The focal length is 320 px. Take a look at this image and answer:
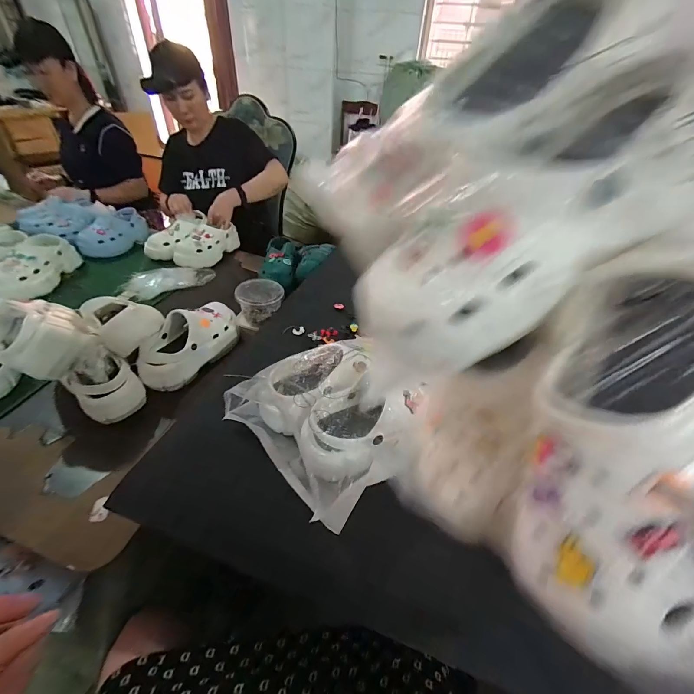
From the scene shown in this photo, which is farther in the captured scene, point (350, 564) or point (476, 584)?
point (350, 564)

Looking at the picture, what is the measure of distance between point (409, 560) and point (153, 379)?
1.988 ft

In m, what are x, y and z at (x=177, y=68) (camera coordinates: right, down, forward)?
(-0.553, -0.908, 1.056)

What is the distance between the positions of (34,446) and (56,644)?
0.312 m

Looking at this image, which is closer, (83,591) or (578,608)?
(578,608)

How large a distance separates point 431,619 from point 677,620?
473 millimetres

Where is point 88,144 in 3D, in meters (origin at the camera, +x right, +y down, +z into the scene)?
(-1.052, -0.824, 1.321)

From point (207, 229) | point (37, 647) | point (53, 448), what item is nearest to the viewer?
point (37, 647)

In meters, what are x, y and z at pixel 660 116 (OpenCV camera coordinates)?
(0.163, -0.120, 0.168)

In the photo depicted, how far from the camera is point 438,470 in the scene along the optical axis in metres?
0.309

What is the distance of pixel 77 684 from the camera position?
485 millimetres

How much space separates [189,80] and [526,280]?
140.0 centimetres

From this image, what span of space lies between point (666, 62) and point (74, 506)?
2.640 ft

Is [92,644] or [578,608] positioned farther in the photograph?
[92,644]

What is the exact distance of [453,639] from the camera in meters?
0.521

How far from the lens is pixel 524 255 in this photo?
0.208 metres

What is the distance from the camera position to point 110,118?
1.330m

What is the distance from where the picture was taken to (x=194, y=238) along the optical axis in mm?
1077

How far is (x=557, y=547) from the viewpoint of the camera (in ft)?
0.674

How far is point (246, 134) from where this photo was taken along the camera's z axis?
1200 mm

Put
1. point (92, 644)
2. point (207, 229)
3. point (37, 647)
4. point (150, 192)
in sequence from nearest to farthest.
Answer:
point (37, 647) < point (92, 644) < point (207, 229) < point (150, 192)

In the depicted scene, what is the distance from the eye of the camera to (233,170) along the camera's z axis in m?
1.240

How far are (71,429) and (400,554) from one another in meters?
0.662
